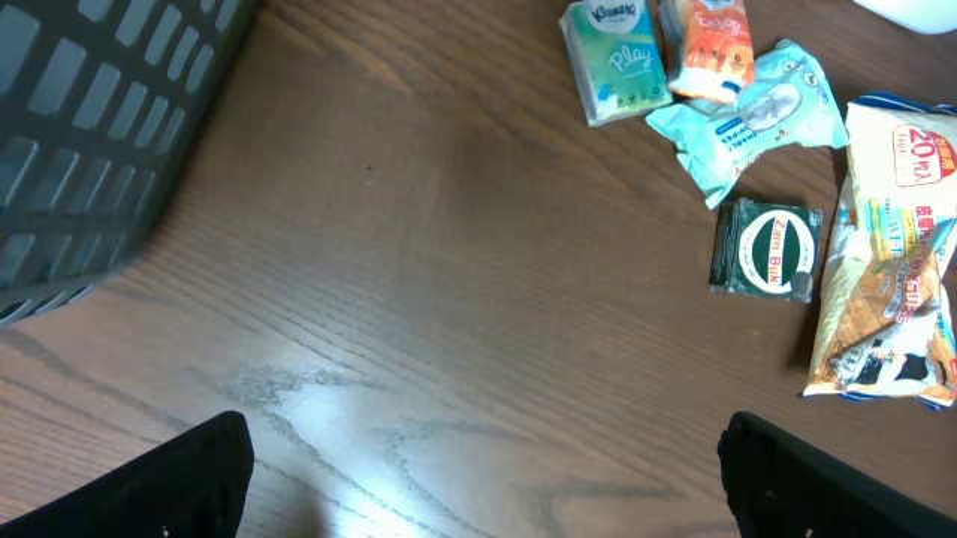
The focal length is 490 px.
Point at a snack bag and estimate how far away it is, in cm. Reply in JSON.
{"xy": [785, 112], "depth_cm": 30.5}
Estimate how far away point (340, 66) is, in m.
0.31
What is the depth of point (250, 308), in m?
0.31
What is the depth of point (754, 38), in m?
0.34
